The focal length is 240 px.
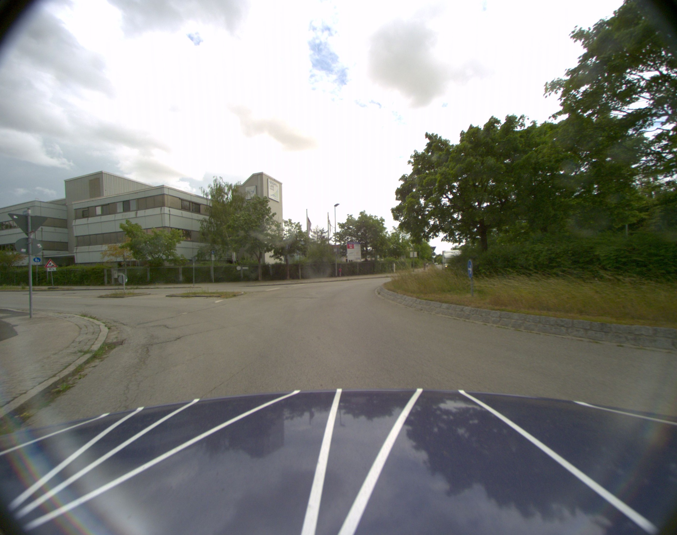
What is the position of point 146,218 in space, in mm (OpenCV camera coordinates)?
(-26687, -7084, 32750)

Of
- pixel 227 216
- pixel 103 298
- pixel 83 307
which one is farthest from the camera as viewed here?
pixel 227 216

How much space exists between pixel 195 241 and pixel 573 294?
41.8 m

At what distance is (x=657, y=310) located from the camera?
4181mm

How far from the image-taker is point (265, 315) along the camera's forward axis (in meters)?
8.27

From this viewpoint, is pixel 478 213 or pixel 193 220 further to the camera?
pixel 193 220

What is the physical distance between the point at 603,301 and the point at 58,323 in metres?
14.4

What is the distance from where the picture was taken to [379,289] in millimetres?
11810

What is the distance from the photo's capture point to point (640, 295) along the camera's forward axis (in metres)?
4.81

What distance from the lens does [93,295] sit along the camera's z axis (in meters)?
16.9

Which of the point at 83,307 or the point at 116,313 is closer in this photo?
the point at 116,313

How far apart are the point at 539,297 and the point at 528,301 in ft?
1.45

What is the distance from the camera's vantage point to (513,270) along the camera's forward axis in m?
8.73

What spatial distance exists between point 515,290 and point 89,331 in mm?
11471

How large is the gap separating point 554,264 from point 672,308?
3.81 metres

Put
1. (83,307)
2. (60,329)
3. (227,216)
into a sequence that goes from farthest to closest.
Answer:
(227,216) → (83,307) → (60,329)

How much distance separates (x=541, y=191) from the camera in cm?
1038

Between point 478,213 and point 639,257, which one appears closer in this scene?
point 639,257

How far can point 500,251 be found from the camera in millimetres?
8996

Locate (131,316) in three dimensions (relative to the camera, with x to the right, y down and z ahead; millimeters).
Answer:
(-7783, 1741, 8891)

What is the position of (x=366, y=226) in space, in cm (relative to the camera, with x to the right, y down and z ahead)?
(356, -574, 3165)

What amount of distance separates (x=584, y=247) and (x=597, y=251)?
0.37 metres

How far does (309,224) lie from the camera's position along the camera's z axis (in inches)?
1257
